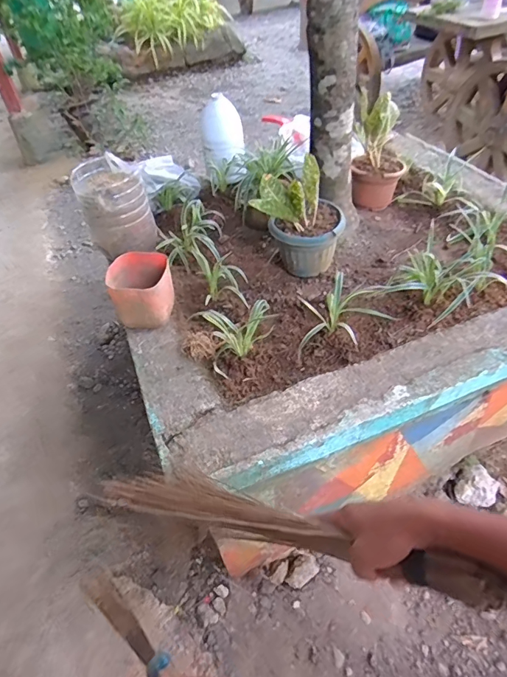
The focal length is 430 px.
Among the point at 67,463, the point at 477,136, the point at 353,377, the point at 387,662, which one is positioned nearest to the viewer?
the point at 353,377

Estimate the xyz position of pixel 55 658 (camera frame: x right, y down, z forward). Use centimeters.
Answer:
(-49.2, 79.6, 107.0)

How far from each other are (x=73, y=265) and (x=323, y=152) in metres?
1.643

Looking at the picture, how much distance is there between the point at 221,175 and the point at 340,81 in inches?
22.59

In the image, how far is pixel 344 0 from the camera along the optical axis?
89.5 cm

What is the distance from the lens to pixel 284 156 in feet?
4.598

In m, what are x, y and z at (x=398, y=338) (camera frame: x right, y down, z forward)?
(0.336, -0.001, 0.999)

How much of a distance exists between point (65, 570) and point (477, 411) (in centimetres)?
120.6

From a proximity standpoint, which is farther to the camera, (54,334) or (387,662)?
(54,334)

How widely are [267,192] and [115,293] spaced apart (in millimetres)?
426

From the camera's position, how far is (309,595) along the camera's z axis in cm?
116.7

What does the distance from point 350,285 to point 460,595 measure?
85.2cm

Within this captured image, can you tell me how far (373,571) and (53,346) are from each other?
176.7cm

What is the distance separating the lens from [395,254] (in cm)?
122.7

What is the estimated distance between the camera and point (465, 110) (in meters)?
2.174

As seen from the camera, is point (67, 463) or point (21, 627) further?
point (67, 463)

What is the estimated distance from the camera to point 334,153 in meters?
1.135

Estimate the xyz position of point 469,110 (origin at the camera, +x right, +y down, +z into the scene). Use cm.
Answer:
(108.0, -113.5, 214.8)

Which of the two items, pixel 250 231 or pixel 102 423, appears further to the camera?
pixel 102 423

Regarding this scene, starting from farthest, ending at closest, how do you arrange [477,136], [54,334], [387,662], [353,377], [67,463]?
[477,136] → [54,334] → [67,463] → [387,662] → [353,377]

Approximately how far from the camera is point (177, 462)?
0.808 metres

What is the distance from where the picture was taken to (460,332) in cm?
98.3

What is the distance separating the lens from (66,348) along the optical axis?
6.117 ft
